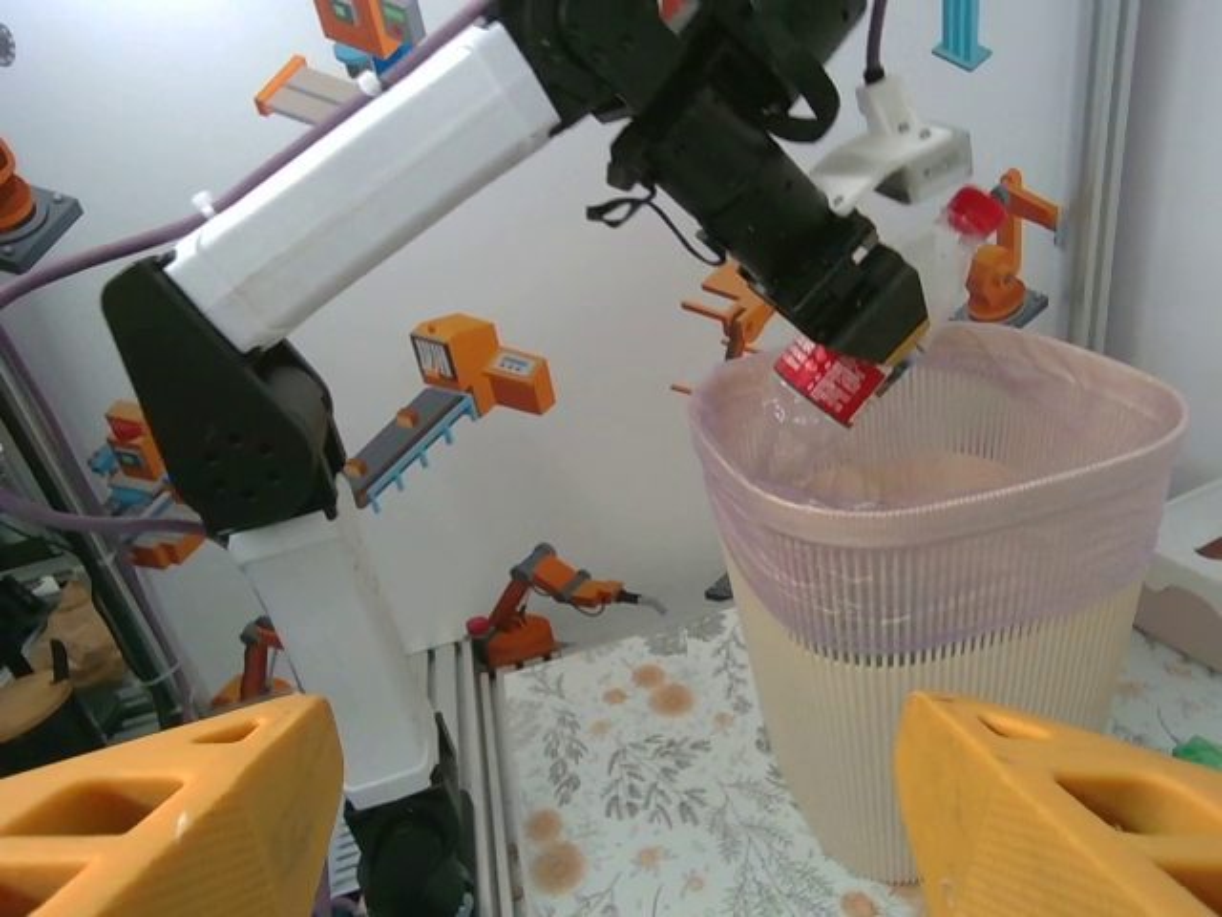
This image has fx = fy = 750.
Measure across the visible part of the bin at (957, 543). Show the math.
True span ≈ 23.7 cm
Opposite edges: (748, 639), (1155, 537)
Span in the image = sqrt((1155 - 748)^2 + (639 - 537)^2) = 420 px
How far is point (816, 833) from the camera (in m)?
0.534
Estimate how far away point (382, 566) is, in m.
0.772
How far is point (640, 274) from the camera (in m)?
0.713
